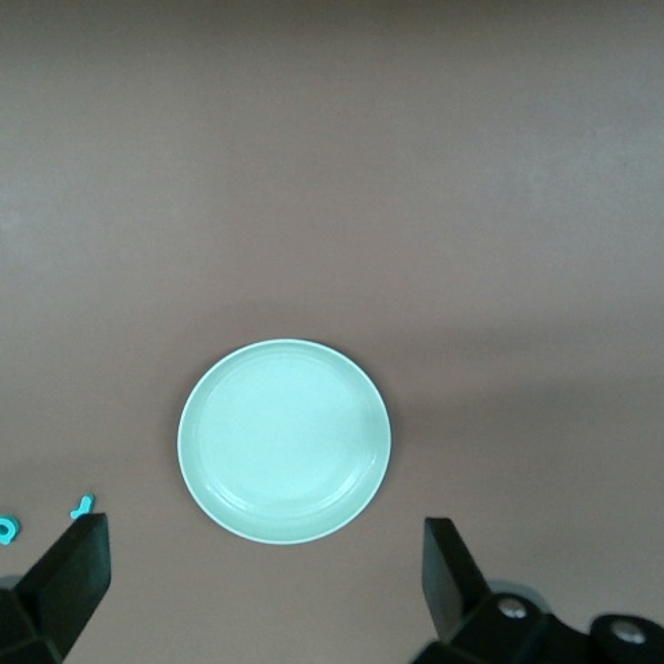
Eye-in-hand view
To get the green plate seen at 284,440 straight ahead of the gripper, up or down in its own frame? Down.
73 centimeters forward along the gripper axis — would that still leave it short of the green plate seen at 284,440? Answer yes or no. No.
